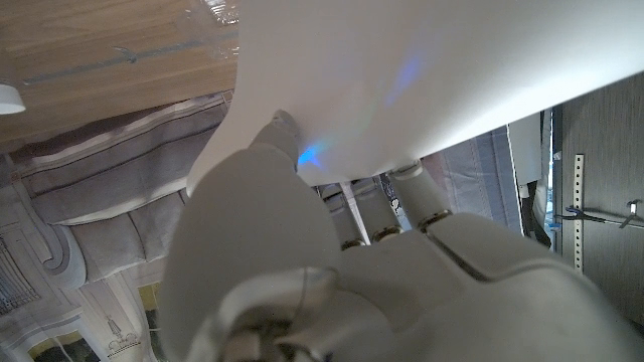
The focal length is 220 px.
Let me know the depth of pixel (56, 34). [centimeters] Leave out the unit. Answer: 25.9
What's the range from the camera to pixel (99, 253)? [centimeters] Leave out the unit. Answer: 67.1
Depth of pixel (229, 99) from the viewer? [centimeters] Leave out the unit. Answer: 62.2
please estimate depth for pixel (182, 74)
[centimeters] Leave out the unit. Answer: 44.7
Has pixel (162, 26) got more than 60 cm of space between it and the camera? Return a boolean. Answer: false
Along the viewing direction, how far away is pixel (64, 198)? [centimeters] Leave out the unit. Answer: 62.6
